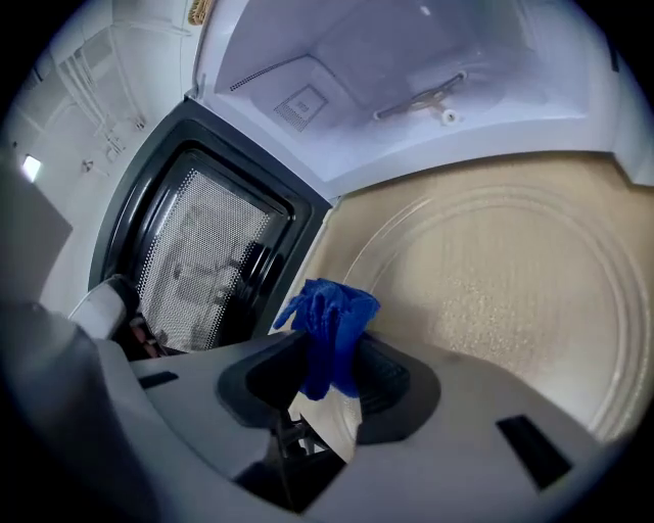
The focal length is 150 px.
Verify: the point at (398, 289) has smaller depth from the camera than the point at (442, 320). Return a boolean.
false
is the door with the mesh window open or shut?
it's swung open.
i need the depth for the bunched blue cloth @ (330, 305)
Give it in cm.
10.0 cm
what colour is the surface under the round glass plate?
it's a tan or beige surface.
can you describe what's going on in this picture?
a gripper is holding a crumpled blue cloth in front of an open microwave. there's a round clear glass plate on the right, and the microwave's door with its dark frame and mesh window is on the left. the view is through a wide fisheye lens with dark corners.
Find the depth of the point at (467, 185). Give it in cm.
10.5 cm
